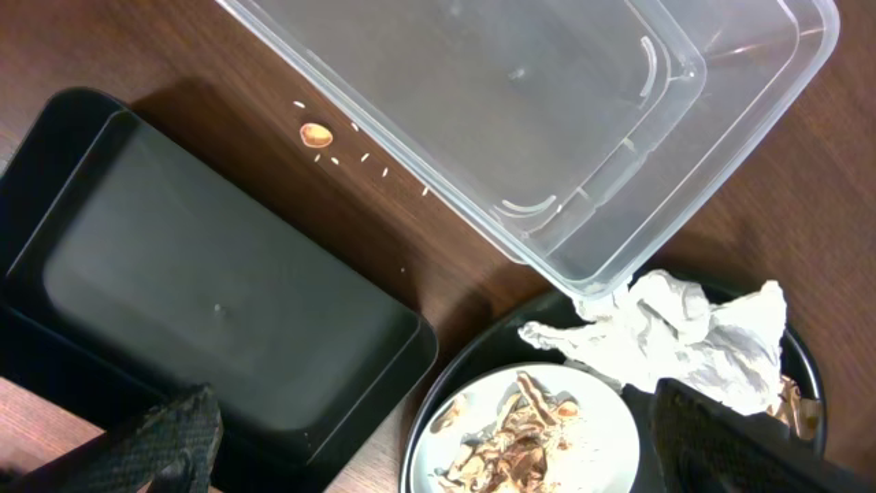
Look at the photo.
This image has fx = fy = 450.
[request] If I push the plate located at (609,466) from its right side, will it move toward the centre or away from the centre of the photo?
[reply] Toward the centre.
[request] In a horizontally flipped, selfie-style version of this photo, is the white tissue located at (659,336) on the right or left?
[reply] Left.
